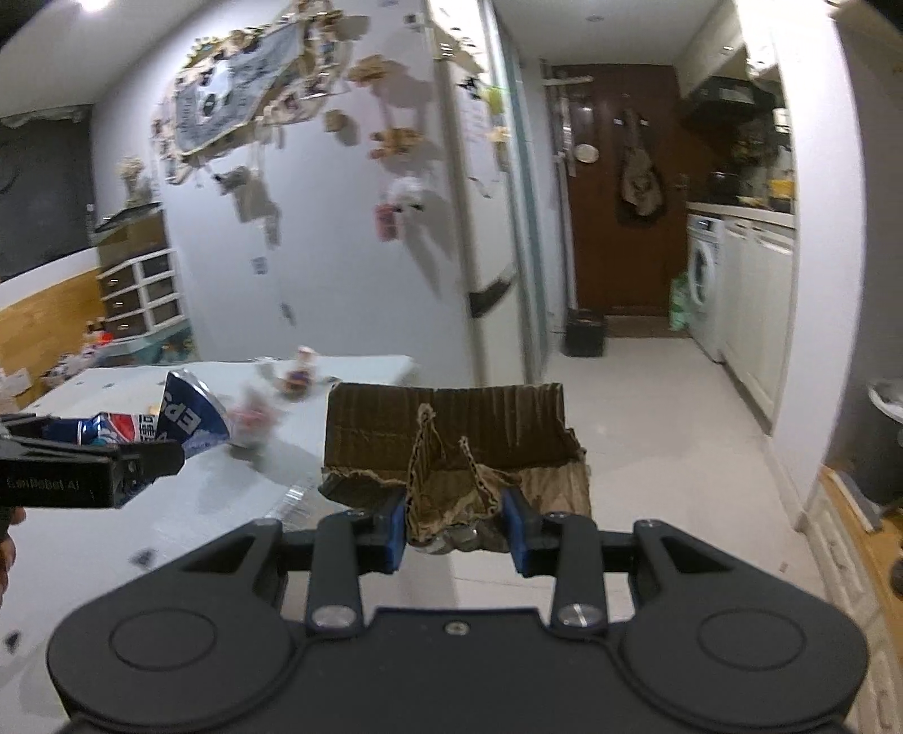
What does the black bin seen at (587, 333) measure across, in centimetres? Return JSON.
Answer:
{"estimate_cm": 25.6}
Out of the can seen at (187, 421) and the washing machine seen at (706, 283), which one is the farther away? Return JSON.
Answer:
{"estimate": "washing machine"}
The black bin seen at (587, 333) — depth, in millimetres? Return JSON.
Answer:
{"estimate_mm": 2376}
